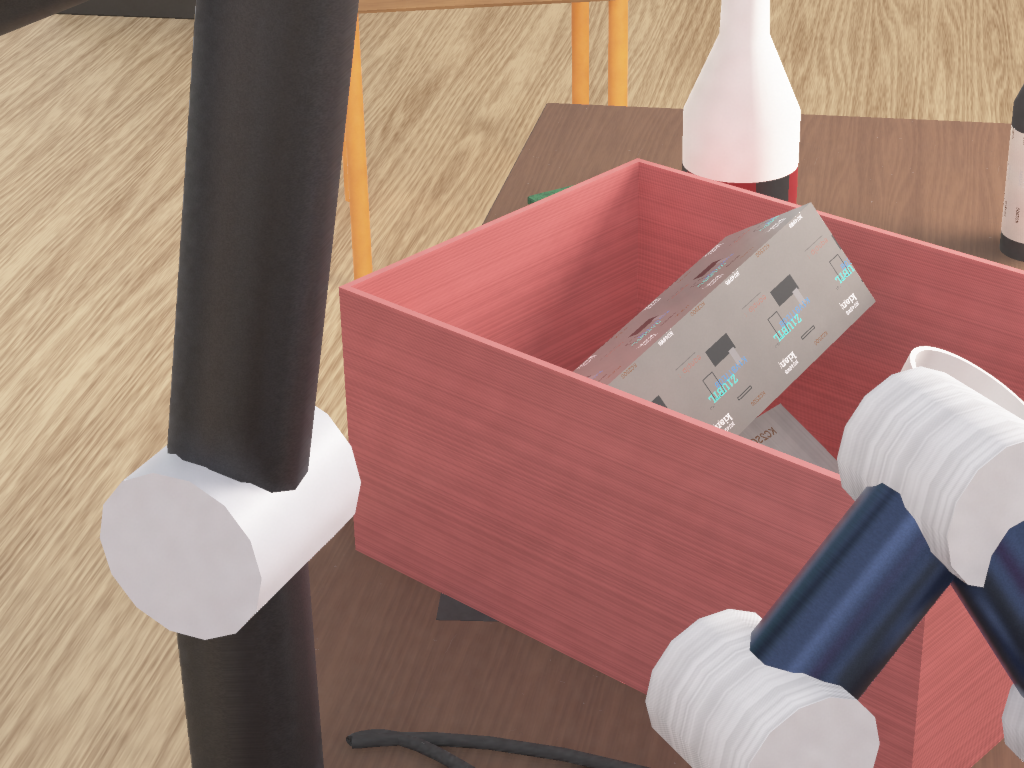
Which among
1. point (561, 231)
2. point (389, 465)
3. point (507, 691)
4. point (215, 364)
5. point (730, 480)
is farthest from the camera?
point (561, 231)

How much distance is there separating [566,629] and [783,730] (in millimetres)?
391

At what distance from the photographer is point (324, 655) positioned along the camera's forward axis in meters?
1.09

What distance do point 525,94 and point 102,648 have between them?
1.87 metres

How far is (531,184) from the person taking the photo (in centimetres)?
170.9

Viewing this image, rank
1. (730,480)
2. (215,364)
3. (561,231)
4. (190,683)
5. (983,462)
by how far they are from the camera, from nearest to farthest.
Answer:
(983,462), (215,364), (190,683), (730,480), (561,231)

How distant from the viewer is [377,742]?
101.6 centimetres

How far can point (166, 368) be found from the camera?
2.78m

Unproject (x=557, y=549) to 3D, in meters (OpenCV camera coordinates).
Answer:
(0.024, 0.087, 1.062)

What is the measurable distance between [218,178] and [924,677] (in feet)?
1.34

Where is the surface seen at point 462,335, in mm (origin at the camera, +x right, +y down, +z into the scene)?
(-26, -25, 1054)

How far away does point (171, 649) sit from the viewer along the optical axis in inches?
85.58

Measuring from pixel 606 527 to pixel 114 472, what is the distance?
1.59 metres

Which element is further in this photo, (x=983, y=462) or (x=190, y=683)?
(x=190, y=683)

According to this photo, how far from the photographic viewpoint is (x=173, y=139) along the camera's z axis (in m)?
3.60

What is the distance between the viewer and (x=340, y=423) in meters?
2.63

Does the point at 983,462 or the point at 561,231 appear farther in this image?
the point at 561,231

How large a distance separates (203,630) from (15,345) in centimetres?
212.5

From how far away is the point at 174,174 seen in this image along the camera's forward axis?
11.316ft

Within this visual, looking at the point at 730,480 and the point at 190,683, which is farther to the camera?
the point at 730,480

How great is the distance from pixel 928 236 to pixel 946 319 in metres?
0.45

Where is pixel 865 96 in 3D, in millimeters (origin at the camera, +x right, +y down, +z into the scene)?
(656, -534, 3739)

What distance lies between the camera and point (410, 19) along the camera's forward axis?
4232mm
